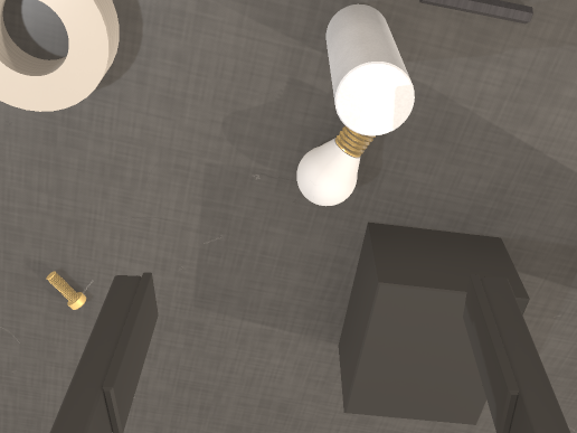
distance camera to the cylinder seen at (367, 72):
0.213 m.
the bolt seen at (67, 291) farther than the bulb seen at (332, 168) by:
0.059 m.
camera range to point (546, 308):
0.357 m.
